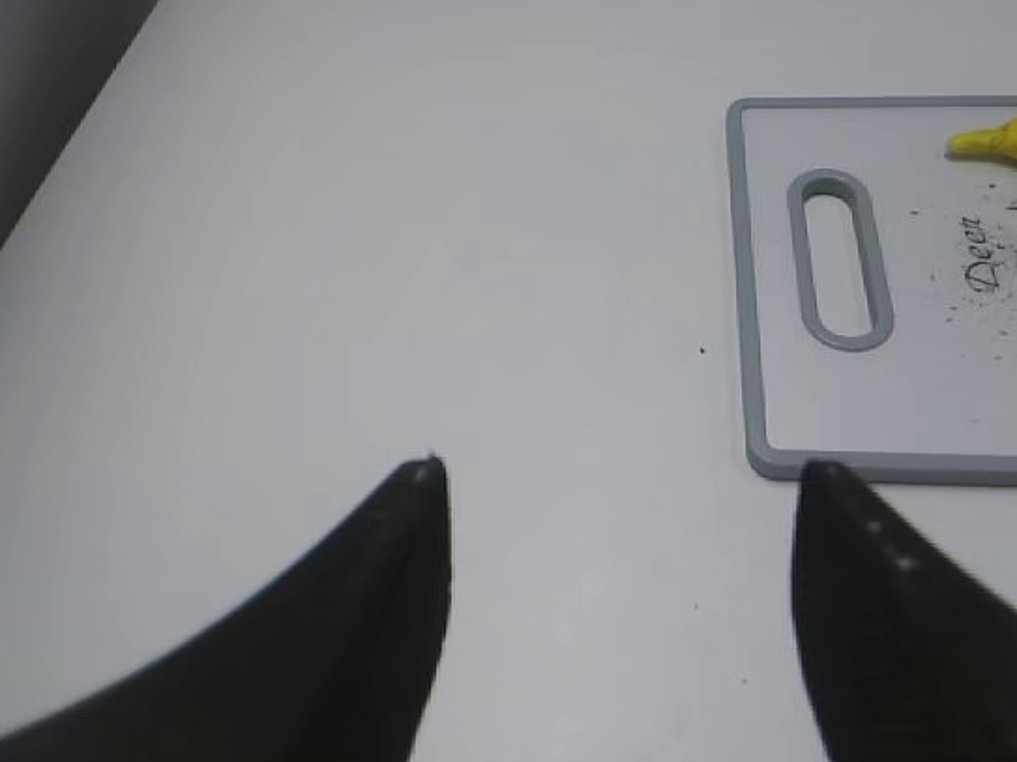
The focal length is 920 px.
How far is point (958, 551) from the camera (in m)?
0.348
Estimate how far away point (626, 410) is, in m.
0.390
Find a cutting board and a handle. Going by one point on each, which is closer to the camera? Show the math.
Cutting board: at (929, 341), depth ≈ 40.0 cm
Handle: at (834, 182), depth ≈ 46.5 cm
Depths: 40.0 < 46.5
Answer: cutting board
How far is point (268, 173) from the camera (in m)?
0.492
